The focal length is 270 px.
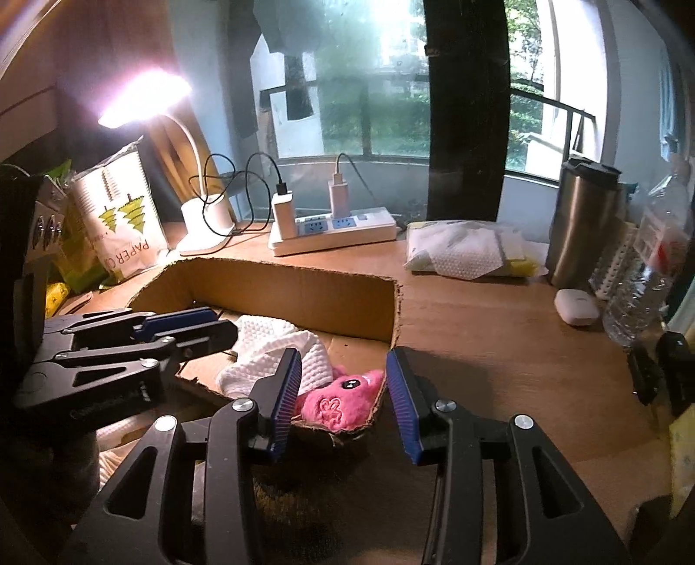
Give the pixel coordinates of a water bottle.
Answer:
[647,270]

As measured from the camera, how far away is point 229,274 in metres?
0.27

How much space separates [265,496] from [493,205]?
0.51 meters

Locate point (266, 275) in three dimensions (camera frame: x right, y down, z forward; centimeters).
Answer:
(-7.4, -0.8, 25.0)

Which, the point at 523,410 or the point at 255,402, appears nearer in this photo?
the point at 255,402

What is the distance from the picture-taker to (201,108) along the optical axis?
1.235 ft

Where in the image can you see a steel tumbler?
(581, 226)

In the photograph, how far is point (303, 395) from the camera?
168mm

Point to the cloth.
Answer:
(277,347)

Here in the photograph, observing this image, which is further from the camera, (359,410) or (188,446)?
(359,410)

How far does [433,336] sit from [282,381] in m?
0.19

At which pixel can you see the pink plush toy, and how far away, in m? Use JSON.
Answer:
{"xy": [339, 401], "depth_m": 0.150}

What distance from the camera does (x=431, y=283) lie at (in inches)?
12.16

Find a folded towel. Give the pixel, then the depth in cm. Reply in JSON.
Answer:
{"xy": [468, 252], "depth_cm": 29.9}

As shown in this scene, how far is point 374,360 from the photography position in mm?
228

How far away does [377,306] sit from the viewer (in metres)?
0.23

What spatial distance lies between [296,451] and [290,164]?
1.708ft

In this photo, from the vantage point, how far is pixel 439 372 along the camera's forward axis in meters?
0.21

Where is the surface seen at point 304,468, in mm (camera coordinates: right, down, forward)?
(-27, 128, 153)

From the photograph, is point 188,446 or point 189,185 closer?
point 188,446

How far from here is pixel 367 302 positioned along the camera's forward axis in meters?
0.23

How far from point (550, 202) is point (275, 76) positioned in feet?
6.38
